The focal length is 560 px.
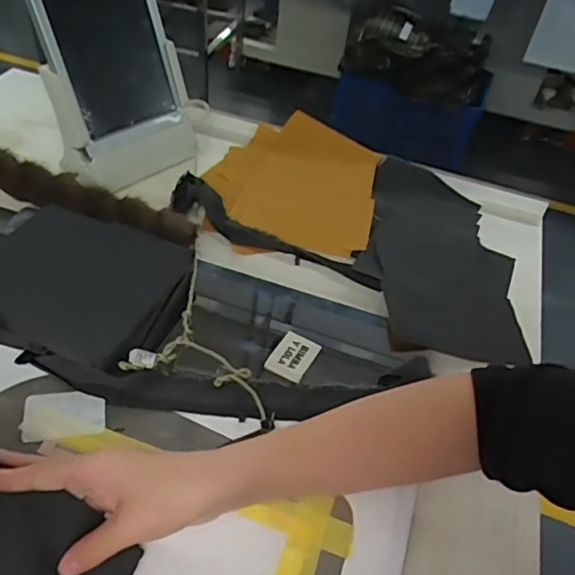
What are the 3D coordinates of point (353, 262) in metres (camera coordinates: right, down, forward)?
(0.074, -0.028, 0.628)

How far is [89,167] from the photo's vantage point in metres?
0.645

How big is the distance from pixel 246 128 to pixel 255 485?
542mm

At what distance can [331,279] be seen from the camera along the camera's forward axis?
2.016ft

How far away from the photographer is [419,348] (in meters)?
0.543

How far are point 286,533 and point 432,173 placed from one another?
1.697ft

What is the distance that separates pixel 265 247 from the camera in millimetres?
632

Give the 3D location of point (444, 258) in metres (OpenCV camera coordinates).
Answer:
(0.191, -0.036, 0.688)

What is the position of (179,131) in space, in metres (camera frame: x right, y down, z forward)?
(-0.134, -0.194, 0.701)

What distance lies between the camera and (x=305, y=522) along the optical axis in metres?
0.408

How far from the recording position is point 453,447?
40.6 centimetres

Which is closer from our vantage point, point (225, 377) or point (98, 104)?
point (225, 377)

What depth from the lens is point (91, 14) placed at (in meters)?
0.594

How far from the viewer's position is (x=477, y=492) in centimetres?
45.2

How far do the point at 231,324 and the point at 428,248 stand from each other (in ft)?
0.931

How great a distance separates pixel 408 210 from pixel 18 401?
486mm

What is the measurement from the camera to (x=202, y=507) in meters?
0.354

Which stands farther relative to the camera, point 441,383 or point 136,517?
point 441,383

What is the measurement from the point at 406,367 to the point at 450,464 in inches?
4.71

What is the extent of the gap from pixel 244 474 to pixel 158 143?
17.59 inches

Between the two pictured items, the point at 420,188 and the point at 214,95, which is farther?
the point at 214,95

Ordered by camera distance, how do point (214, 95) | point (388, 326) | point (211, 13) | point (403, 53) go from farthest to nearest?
1. point (214, 95)
2. point (211, 13)
3. point (403, 53)
4. point (388, 326)

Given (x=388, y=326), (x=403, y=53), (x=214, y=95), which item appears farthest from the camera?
(x=214, y=95)
